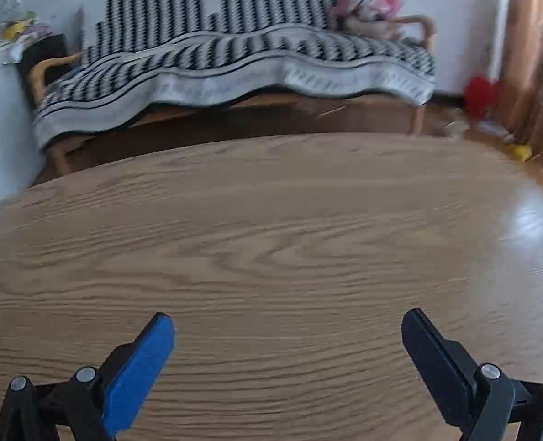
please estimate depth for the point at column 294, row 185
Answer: 0.326 m
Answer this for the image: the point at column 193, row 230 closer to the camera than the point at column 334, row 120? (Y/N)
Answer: Y
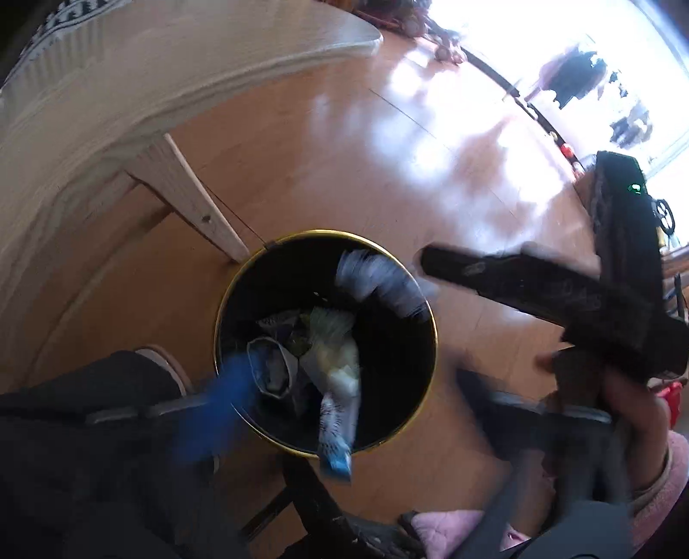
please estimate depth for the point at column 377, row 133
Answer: 0.819 m
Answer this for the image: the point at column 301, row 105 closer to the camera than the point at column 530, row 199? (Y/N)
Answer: Y
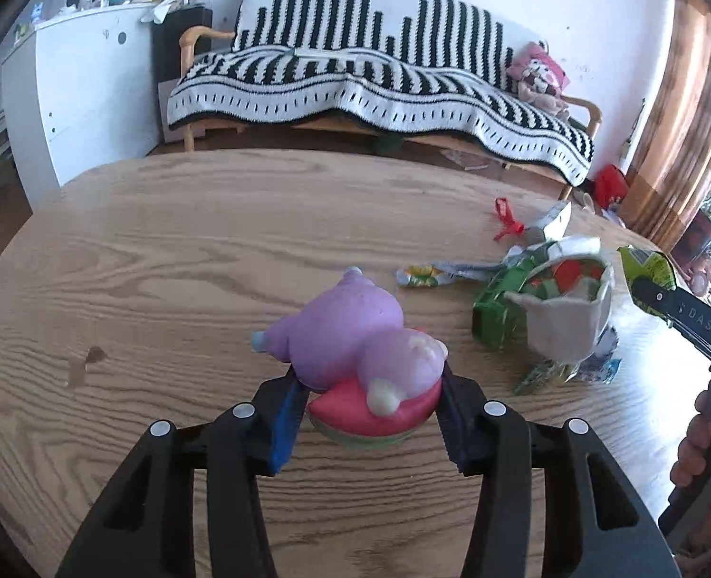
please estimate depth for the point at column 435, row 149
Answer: 1.522 m
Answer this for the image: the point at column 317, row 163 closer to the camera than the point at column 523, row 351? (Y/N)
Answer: N
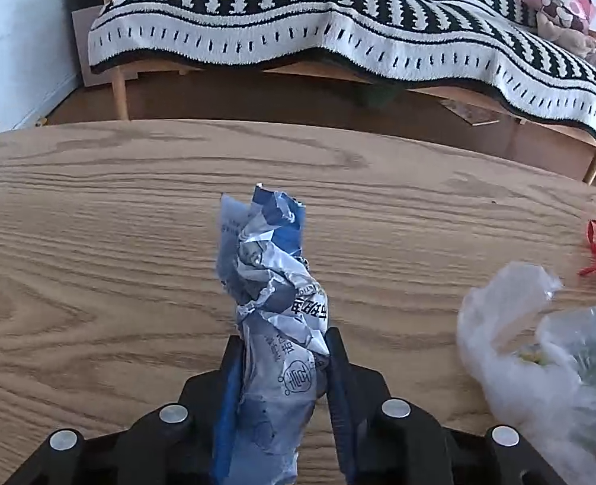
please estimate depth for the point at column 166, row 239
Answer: 0.194 m
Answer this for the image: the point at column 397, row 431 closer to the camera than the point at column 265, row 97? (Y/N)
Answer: Y
